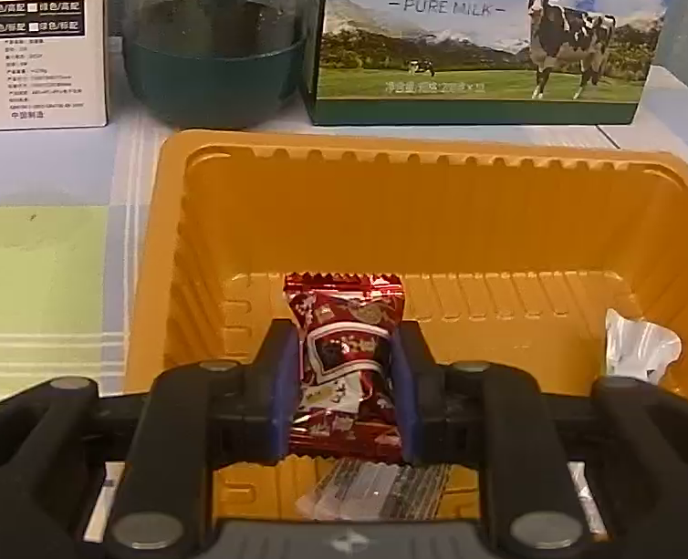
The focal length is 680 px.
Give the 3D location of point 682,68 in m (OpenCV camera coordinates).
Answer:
(0.424, -0.250, 0.744)

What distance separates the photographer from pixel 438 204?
327 mm

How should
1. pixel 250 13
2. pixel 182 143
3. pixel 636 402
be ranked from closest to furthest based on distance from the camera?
pixel 636 402 < pixel 182 143 < pixel 250 13

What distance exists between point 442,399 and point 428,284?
241 millimetres

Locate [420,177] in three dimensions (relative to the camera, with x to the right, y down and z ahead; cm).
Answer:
(3.6, -4.8, 31.7)

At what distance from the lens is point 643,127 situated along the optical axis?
0.525 m

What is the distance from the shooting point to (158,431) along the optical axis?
8.3cm

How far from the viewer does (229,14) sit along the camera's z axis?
0.387 metres

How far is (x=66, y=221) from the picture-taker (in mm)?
354

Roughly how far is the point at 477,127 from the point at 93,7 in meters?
0.285

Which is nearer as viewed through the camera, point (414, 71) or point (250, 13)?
point (250, 13)

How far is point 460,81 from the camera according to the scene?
465mm

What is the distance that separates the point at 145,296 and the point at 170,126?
0.241 m

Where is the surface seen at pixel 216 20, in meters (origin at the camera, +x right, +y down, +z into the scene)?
(-0.078, -0.156, 0.387)

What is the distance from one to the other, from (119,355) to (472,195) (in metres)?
0.182

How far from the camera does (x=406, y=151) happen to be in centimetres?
31.2

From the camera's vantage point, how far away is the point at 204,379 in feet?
0.328

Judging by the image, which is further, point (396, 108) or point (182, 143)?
point (396, 108)

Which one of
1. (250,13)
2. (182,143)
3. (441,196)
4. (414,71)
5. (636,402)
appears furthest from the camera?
(414,71)

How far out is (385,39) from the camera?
43.2 centimetres

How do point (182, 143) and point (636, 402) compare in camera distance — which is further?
point (182, 143)

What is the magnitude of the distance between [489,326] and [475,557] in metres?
0.273

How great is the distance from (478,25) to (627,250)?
19.2 centimetres
